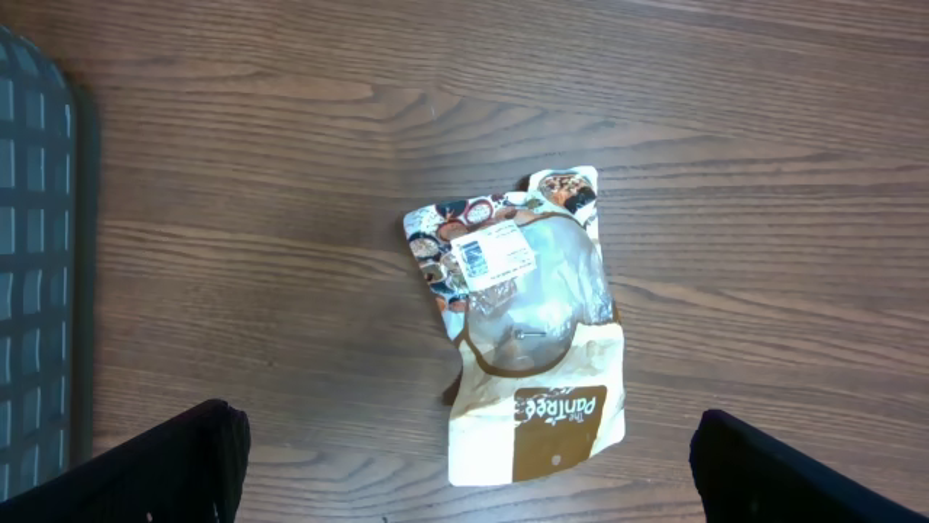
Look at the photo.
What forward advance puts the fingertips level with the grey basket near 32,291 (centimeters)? Around 17 cm forward.
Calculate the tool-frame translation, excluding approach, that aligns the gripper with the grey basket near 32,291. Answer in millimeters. Go 256 mm left and 64 mm down.
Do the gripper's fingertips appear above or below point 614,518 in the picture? The gripper's fingertips appear above point 614,518 in the picture.
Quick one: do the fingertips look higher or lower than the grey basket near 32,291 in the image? The fingertips are lower in the image.
